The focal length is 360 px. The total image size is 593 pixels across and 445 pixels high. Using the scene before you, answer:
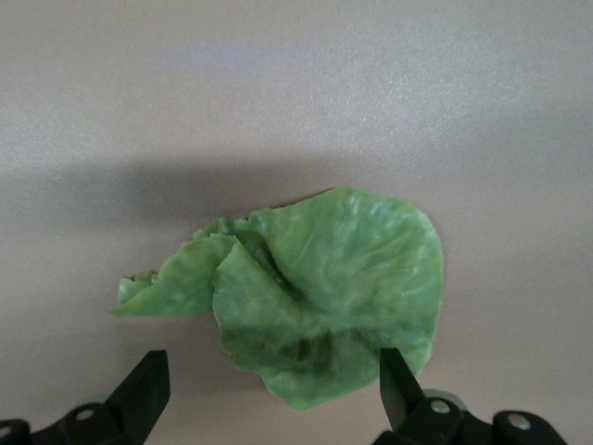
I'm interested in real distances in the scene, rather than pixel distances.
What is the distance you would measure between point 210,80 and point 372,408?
0.170 meters

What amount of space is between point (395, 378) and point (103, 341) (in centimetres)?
13.6

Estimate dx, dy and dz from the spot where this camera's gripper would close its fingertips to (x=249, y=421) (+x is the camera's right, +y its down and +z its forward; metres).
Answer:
(-0.014, 0.040, 0.016)

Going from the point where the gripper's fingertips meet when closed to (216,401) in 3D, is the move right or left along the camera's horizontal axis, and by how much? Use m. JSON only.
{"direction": "left", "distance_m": 0.030}

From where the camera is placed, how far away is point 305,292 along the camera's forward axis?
163mm

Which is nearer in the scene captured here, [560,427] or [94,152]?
[94,152]

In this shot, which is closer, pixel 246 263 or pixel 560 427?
pixel 246 263

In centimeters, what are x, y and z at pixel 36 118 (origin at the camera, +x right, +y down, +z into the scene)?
(-11.1, -4.5, 15.0)

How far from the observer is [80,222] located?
0.522 ft

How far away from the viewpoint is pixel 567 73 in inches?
5.64

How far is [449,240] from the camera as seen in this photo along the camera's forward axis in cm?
15.9

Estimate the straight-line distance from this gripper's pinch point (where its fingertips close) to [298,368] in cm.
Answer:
1.5

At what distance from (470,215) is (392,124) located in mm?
53

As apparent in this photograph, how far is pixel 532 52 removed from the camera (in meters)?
0.142

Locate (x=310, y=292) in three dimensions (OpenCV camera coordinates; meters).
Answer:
(0.006, 0.031, 0.163)

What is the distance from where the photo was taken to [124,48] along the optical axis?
0.472 ft

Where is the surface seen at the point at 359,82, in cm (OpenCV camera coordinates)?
(2.5, -5.7, 14.5)

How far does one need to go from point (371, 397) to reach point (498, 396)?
0.205 ft

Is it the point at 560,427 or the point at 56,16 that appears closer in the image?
the point at 56,16

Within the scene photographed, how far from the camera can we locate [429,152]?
0.495ft

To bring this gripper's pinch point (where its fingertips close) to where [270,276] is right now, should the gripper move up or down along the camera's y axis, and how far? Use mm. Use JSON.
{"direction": "up", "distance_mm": 36}

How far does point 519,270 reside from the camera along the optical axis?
161 mm

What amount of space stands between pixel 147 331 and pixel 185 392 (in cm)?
3.7

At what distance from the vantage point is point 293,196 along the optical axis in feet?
0.511
